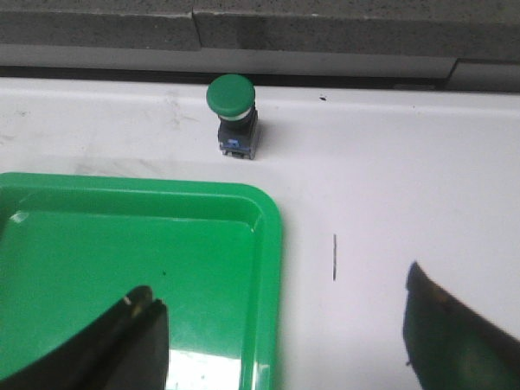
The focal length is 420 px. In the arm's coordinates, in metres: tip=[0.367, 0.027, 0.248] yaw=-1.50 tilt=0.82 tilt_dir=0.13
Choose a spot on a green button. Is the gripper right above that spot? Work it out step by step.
Green button: pixel (231, 94)
Spot straight below the gripper: (302, 374)
Gap right in the picture ~ -0.046 m
Gap up in the picture ~ 0.196 m
Picture right, in the arm's axes = (cos(yaw), sin(yaw)) = (cos(-1.50), sin(-1.50)) = (0.071, -0.997)
Picture up, in the arm's axes = (-sin(yaw), cos(yaw)) = (0.997, 0.071)
Move = gap right * picture right + gap up * picture up = -0.046 * (0.071, -0.997) + 0.196 * (0.997, 0.071) = (0.192, 0.060) m
New position = tip + move = (0.367, 0.027) + (0.192, 0.060) = (0.559, 0.087) m
Distance to move = sqrt(0.192**2 + 0.060**2) = 0.201 m
Lined up (within 0.02 m)? 0.201 >= 0.02, so no
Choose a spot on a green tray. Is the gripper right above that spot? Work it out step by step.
Green tray: pixel (83, 239)
Spot straight below the gripper: (302, 374)
Gap right in the picture ~ -0.180 m
Gap up in the picture ~ 0.107 m
Picture right, in the arm's axes = (cos(yaw), sin(yaw)) = (cos(-1.50), sin(-1.50)) = (0.071, -0.997)
Picture up, in the arm's axes = (-sin(yaw), cos(yaw)) = (0.997, 0.071)
Move = gap right * picture right + gap up * picture up = -0.180 * (0.071, -0.997) + 0.107 * (0.997, 0.071) = (0.094, 0.187) m
New position = tip + move = (0.367, 0.027) + (0.094, 0.187) = (0.461, 0.214) m
Distance to move = sqrt(0.094**2 + 0.187**2) = 0.209 m
Lined up (within 0.02 m)? 0.209 >= 0.02, so no
